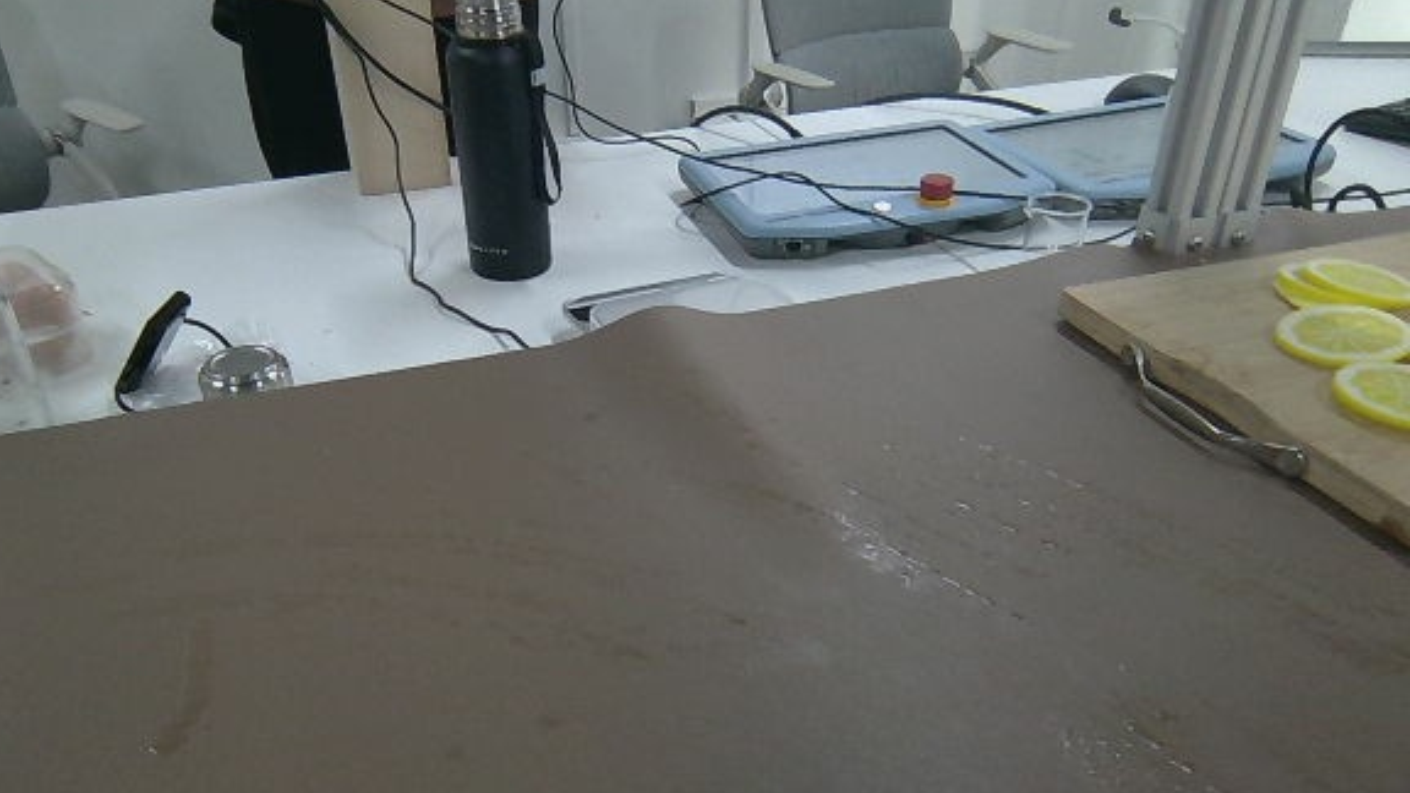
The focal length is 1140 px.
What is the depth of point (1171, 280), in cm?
62.5
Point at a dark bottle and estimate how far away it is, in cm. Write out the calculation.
Position in the image: (493, 55)
Opposite edges: (453, 131), (544, 124)
Apparent span = √((544 - 453)² + (131 - 124)²) = 91 px
Actual span ≈ 7.2 cm
Distance from the camera = focal length × actual span / apparent span = 1140 × 7.2 / 91 = 90.2 cm
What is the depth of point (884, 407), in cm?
55.5
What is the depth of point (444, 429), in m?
0.55
